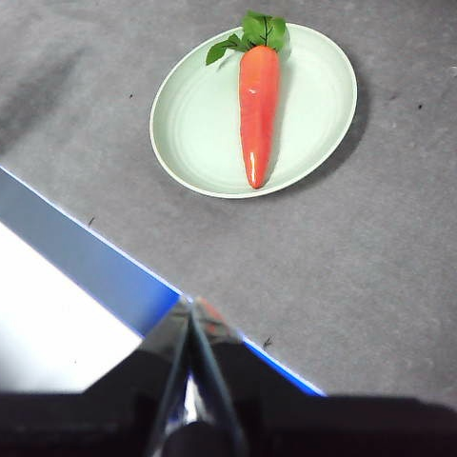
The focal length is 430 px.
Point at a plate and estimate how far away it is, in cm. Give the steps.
Pixel: (195, 107)
Endpoints: (151, 119), (355, 104)
Size in the image = √((355 − 151)² + (119 − 104)²) = 205 px
True size ≈ 20.1 cm
Depth = focal length × true size / size in the image = 430 × 20.1 / 205 = 42.2 cm
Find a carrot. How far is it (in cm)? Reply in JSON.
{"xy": [265, 37], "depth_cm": 42.7}
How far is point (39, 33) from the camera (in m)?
0.59
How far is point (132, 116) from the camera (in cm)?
48.2
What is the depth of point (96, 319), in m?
0.40
